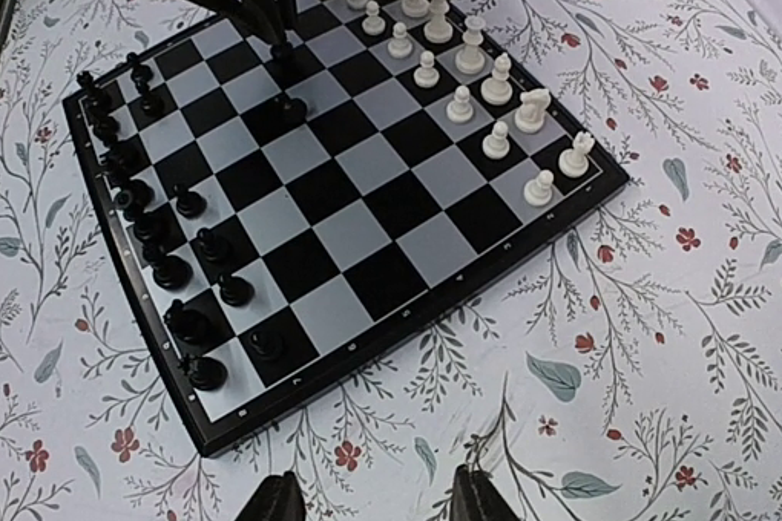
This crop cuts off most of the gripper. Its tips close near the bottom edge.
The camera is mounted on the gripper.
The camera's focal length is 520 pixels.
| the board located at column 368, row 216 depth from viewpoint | 11.1 inches |
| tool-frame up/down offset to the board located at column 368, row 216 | down by 1.1 inches |
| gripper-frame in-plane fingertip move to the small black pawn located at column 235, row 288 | left by 2.7 inches / down by 2.1 inches |
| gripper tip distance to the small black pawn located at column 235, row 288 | 7.2 inches |
